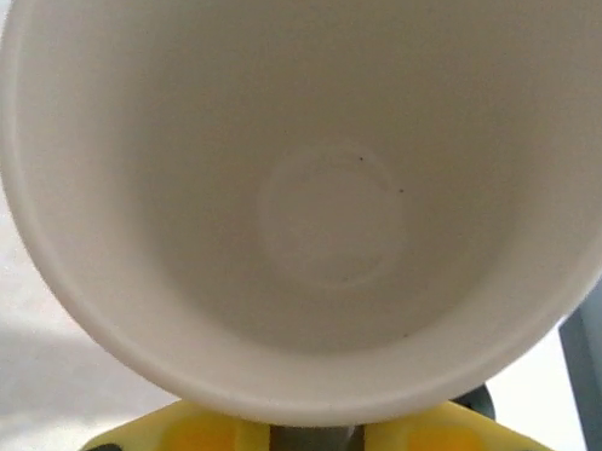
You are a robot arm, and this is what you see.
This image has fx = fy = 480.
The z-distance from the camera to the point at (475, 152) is 9.2 cm.
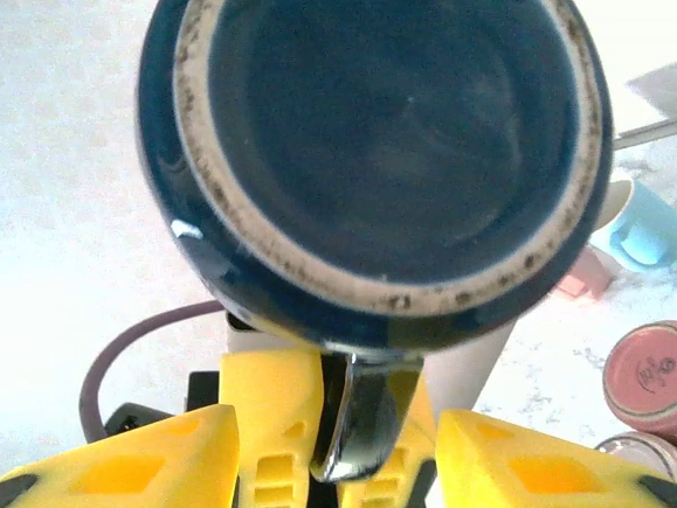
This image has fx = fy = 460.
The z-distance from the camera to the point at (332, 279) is 6.1 cm.
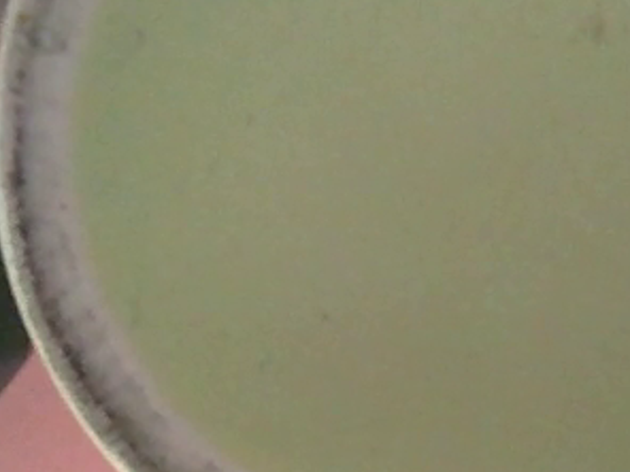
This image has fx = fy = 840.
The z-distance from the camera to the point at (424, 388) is 4.6 cm.
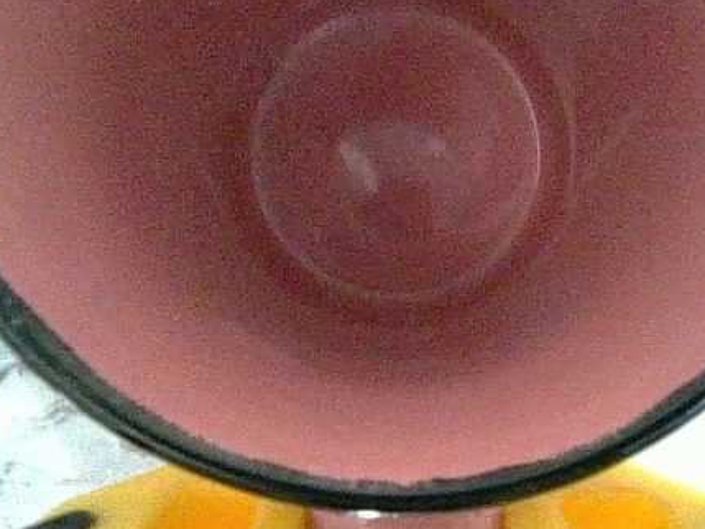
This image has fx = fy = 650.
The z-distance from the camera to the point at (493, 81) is 13.8 cm.
